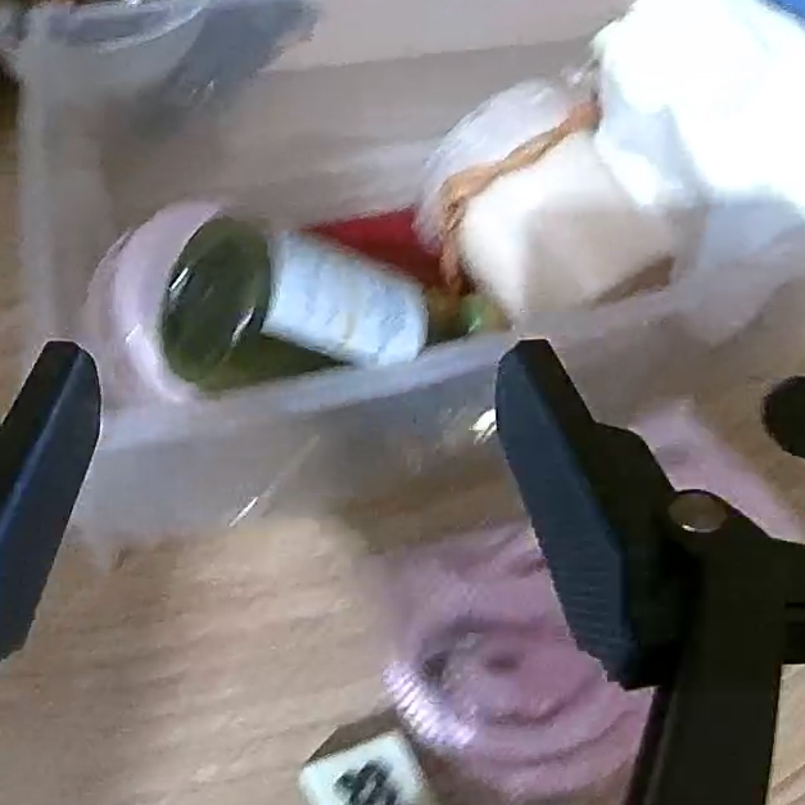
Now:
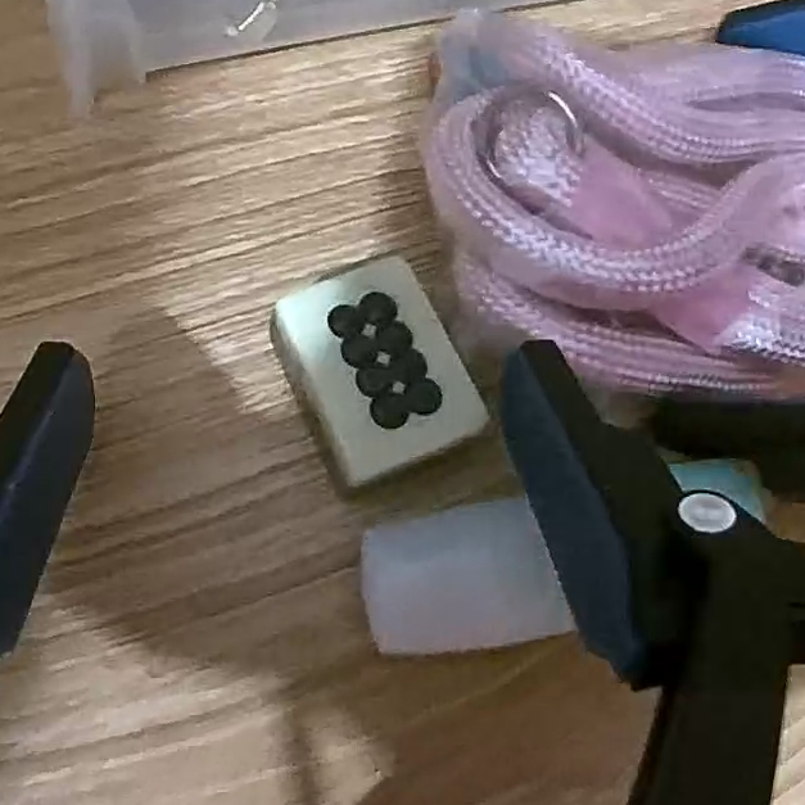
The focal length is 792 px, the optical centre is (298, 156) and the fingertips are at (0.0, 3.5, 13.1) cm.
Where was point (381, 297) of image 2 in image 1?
[377, 766]
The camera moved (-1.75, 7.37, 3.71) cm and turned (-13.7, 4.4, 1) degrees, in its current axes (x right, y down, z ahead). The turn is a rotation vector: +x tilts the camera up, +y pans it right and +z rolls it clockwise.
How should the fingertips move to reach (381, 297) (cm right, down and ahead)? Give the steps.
In image 1: (377, 766)
Lens distortion: too large to triangulate
Estimated depth ~ 13.7 cm
Right of the camera = (x - centre x) * depth / focal length = (381 - 298) * 13.7 / 792 = 1.4 cm
Down from the camera = (y - centre y) * depth / focal length = (297 - 156) * 13.7 / 792 = 2.4 cm
Offset = (right, down, depth) - fingertips = (1.4, 2.4, 13.7) - (0.0, 3.5, 13.1) = (1.4, -1.1, 0.6) cm
Between the fingers? maybe
